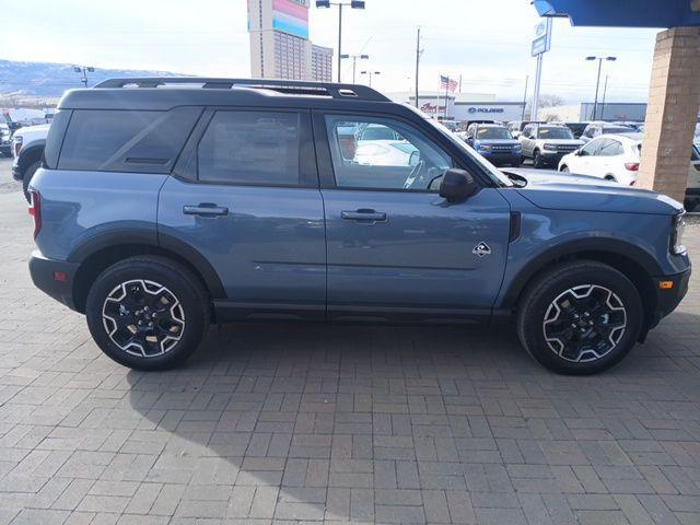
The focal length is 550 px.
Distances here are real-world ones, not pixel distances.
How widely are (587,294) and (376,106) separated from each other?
76.6 inches

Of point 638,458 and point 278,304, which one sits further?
point 278,304

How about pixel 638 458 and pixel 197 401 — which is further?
pixel 197 401

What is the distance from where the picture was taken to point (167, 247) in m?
3.76

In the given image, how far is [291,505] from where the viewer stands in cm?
259

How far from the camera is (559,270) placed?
3.74 meters

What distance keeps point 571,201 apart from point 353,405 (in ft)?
6.57

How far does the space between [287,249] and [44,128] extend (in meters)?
9.98

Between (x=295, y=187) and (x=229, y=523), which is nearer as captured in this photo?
(x=229, y=523)

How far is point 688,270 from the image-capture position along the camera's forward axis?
155 inches

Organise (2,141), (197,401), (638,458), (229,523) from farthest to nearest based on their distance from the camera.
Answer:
(2,141) > (197,401) > (638,458) > (229,523)

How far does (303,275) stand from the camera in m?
3.78

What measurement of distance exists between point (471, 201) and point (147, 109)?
2333mm

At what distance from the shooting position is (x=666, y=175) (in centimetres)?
864

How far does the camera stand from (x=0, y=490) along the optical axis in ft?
8.82

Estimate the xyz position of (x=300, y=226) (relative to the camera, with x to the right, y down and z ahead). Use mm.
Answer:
(-335, -239, 3672)

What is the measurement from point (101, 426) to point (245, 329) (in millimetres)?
1685

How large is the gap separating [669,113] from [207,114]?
297 inches

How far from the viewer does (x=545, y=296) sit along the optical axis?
3734 millimetres

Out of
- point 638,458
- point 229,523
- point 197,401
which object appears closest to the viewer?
point 229,523

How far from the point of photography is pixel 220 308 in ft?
12.8

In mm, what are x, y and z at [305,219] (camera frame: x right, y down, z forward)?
(-298, -290, 3664)

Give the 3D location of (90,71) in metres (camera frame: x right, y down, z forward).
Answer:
(-23.60, -17.34, 49.56)
